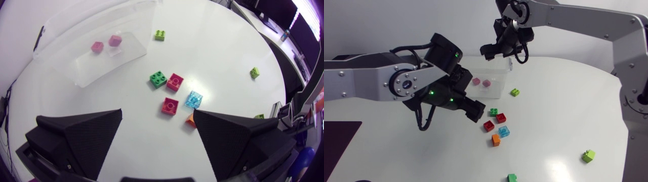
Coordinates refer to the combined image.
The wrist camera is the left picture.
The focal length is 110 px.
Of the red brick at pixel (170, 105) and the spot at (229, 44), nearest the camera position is the red brick at pixel (170, 105).
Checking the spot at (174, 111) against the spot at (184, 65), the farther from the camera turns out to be the spot at (184, 65).
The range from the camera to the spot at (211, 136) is 2.8 inches.
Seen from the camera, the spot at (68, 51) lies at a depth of 6.2 inches.
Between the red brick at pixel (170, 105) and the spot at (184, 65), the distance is 5.3 inches.
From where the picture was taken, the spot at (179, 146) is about 8.8 inches away.
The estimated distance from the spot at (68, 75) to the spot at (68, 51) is 2.7 inches.
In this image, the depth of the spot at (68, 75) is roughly 7.9 inches.
